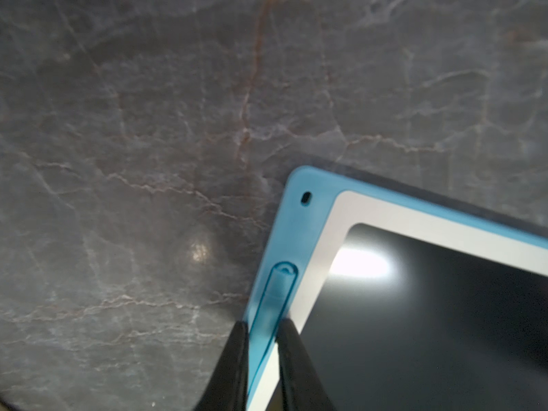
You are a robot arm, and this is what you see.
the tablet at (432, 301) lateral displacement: 6.6 cm to the right
